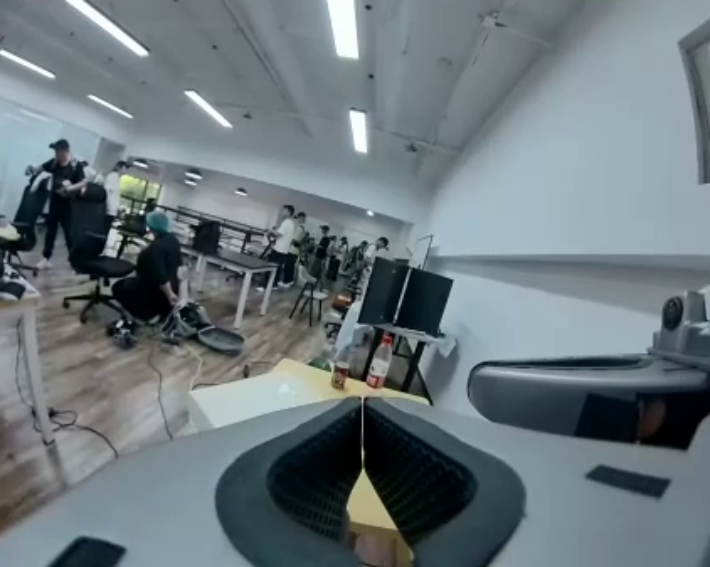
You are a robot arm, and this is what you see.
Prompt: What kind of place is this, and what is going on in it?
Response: It is a bright indoor workspace with white walls, a wood-look floor and long ceiling lights. Several people are standing around among desks and office chairs, and one person is crouching near the floor. Cables run across the floor, and part of a gripper fills the bottom of the view.

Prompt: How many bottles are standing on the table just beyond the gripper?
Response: There are two bottles.

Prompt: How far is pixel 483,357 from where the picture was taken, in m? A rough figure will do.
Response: ~1.7 m

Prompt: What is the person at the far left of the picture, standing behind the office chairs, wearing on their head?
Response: A dark cap

